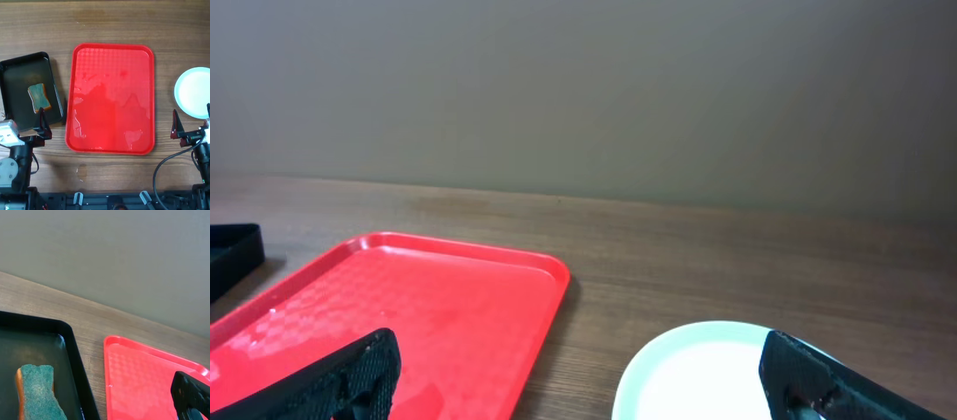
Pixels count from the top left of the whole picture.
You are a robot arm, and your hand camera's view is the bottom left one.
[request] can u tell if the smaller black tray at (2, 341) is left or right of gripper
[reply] left
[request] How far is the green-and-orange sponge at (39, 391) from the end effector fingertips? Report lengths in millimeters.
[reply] 177 millimeters
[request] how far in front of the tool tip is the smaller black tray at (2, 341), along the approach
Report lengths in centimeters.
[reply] 21.1 centimeters
